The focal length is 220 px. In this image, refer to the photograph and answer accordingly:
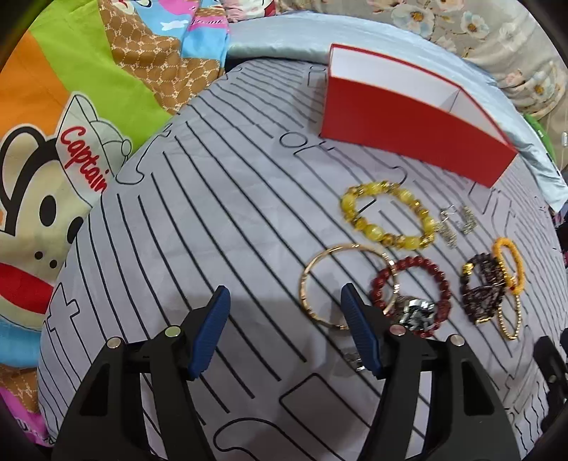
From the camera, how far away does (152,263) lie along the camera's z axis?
13.1 centimetres

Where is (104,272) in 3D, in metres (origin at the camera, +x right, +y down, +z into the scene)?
(-0.136, 0.032, 0.122)

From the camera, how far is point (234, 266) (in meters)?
0.135

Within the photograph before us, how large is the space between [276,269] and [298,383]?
7.2 centimetres

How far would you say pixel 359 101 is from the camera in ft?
0.501

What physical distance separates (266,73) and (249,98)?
10.0 cm

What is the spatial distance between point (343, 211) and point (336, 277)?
0.051 meters

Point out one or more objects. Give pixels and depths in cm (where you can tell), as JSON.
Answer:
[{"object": "yellow crystal bracelet", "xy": [387, 216]}, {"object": "open red box", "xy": [408, 128], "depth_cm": 15.9}, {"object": "thin gold bangle", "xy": [309, 284]}, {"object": "red bead bracelet", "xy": [444, 287]}, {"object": "grey striped cloth", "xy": [220, 220], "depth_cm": 15.0}]

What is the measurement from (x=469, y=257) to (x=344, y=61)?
31.0 cm

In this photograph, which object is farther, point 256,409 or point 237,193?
point 237,193

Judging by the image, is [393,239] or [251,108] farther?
[251,108]

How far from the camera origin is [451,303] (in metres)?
0.120

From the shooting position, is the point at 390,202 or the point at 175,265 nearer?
the point at 175,265

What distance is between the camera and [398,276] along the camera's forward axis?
13.3 centimetres

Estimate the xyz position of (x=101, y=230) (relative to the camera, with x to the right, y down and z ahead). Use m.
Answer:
(-0.154, 0.000, 0.136)

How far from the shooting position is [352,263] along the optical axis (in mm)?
137

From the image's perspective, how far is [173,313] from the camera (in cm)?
11.7

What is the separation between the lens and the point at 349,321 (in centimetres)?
9.6
